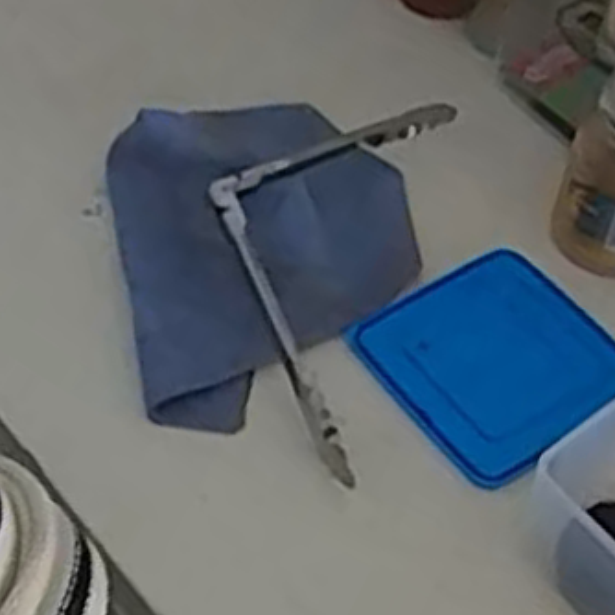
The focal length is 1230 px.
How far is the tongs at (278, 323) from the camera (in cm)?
76.5
